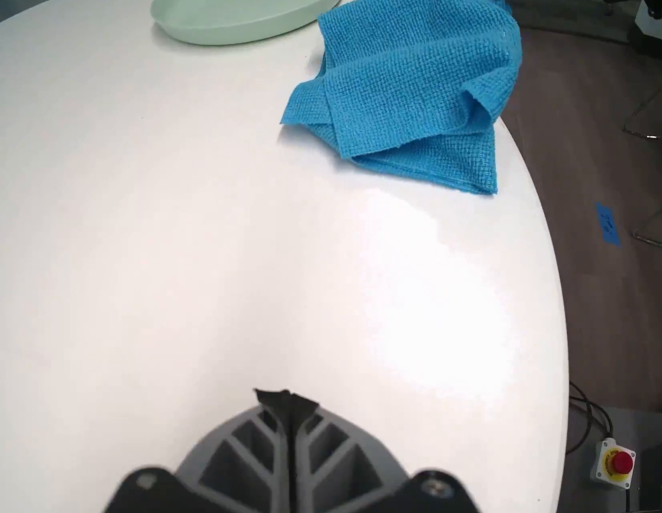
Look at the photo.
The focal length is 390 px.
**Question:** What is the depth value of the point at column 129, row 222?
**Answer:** 20.9 cm

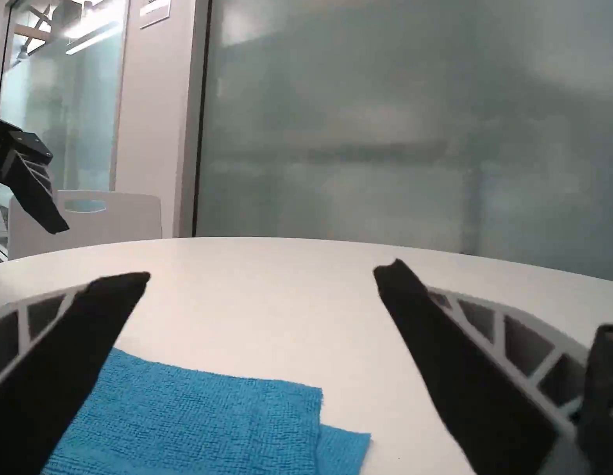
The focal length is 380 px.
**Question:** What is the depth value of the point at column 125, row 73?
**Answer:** 149.0 cm

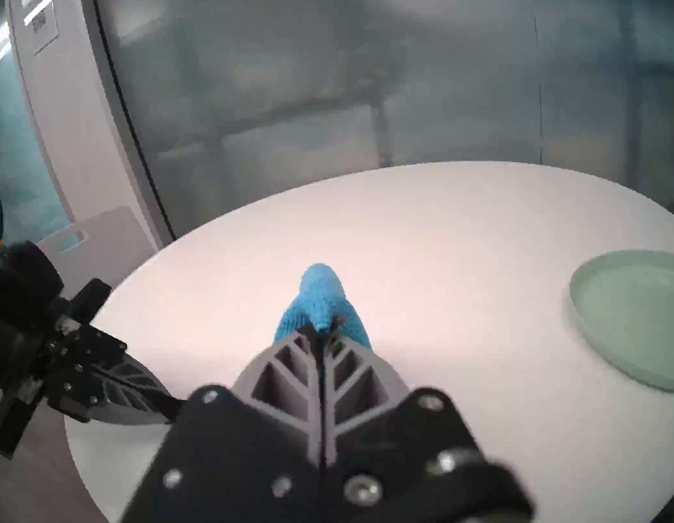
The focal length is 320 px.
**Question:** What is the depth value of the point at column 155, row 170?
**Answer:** 113.9 cm

